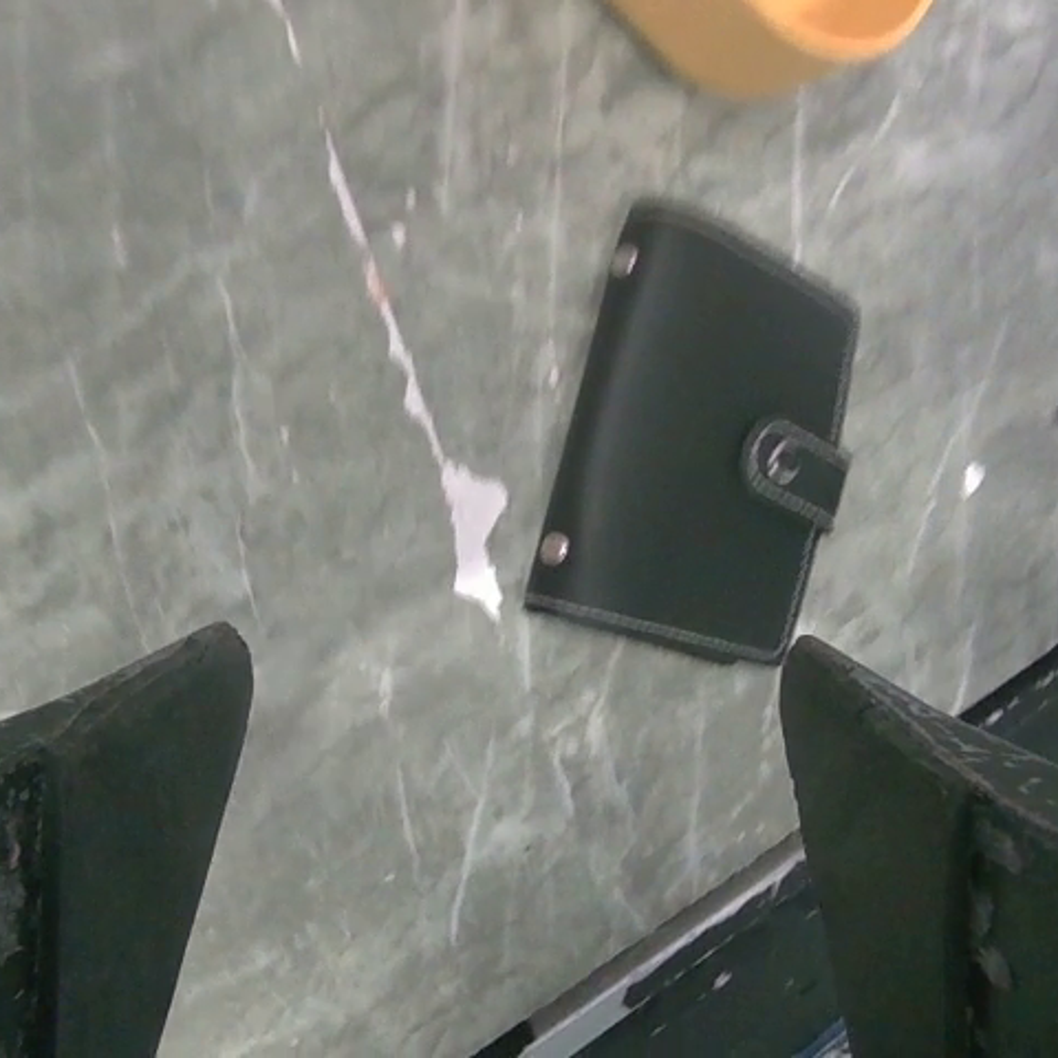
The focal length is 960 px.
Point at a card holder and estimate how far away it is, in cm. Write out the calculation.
Position in the image: (699, 483)
Edges: (657, 643), (759, 246)
Size in pixels = √((759 − 657)² + (643 − 246)²) = 410 px
Actual size ≈ 10.4 cm
Distance from the camera = focal length × actual size ÷ size in pixels = 960 × 10.4 ÷ 410 = 24.4 cm
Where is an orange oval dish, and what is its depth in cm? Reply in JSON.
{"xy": [750, 45], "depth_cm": 21.8}
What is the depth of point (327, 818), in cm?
21.7
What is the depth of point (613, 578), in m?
0.23
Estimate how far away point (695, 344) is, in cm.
23.5
